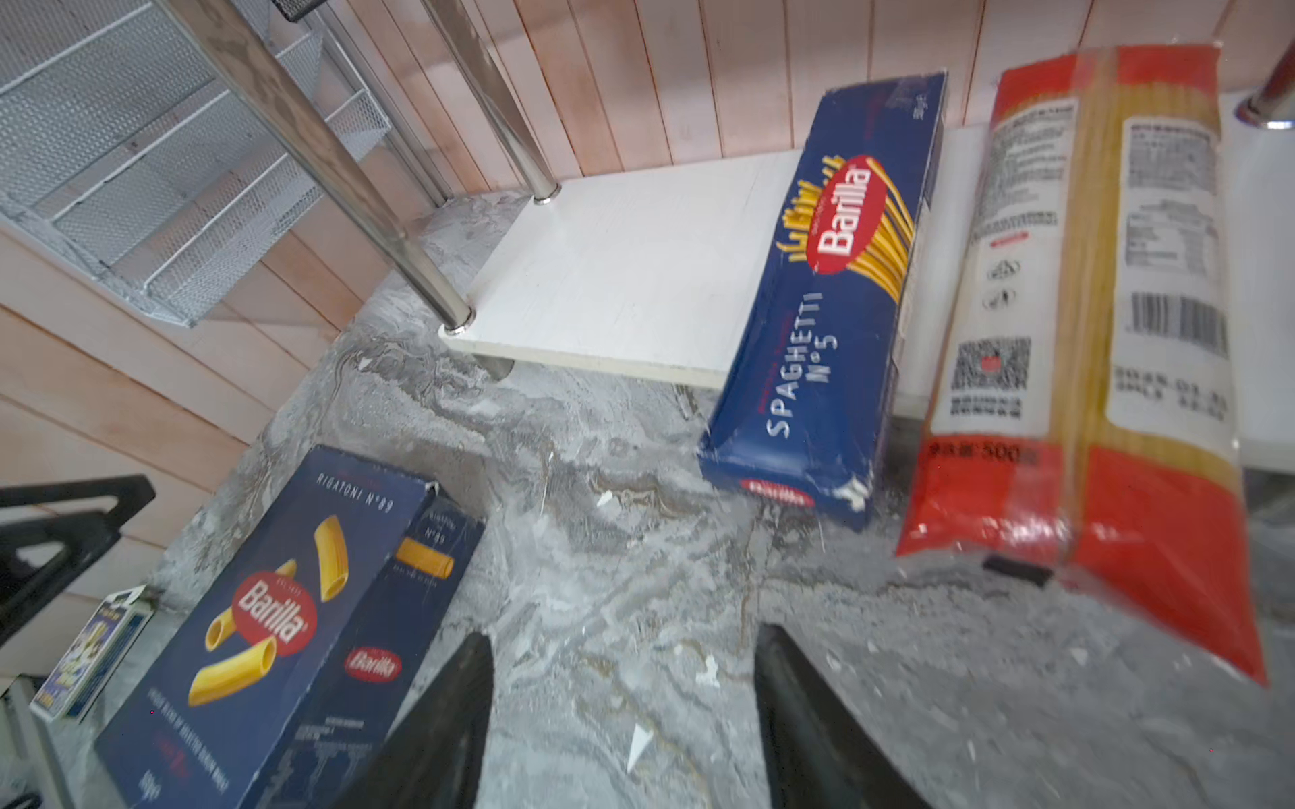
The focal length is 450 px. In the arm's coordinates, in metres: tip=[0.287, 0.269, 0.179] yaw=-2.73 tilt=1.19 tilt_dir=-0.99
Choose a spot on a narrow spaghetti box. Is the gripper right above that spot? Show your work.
Narrow spaghetti box: at (793, 439)
Where the gripper would land: (748, 729)
Offset right in the picture ≈ 0.051 m
Offset up in the picture ≈ 0.078 m
Picture right, in the arm's axes = (cos(yaw), sin(yaw)) = (cos(-2.73), sin(-2.73)) = (-0.916, -0.400)
Picture up, in the arm's axes = (-sin(yaw), cos(yaw)) = (0.400, -0.916)
Move = offset right · picture right + offset up · picture up = 0.051 · (-0.916, -0.400) + 0.078 · (0.400, -0.916) = (-0.016, -0.092) m
Target = tip + move = (0.287, 0.269) + (-0.016, -0.092) = (0.271, 0.177) m
Distance to move = √((-0.016)² + (-0.092)²) = 0.093 m
Lined up (within 0.02 m)? 0.093 ≥ 0.02, so no
